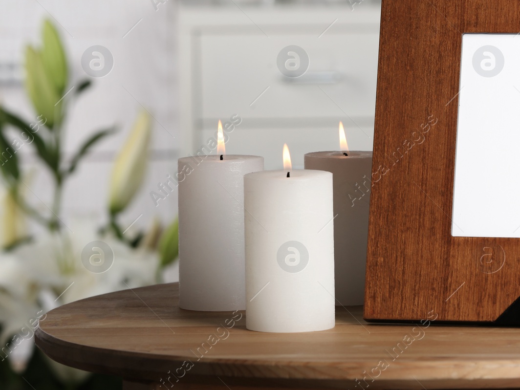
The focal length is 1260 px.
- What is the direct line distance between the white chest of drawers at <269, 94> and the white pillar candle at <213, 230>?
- Approximately 0.871 m
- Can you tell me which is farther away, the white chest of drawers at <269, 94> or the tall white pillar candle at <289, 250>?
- The white chest of drawers
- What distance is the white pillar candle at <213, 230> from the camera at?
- Approximately 0.793 m
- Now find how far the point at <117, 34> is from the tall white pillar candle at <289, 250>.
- Approximately 1.220 m
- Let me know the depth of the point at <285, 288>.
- Approximately 0.732 m
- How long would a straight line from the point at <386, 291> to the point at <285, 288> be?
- Approximately 0.062 m
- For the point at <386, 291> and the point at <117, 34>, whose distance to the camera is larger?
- The point at <117, 34>
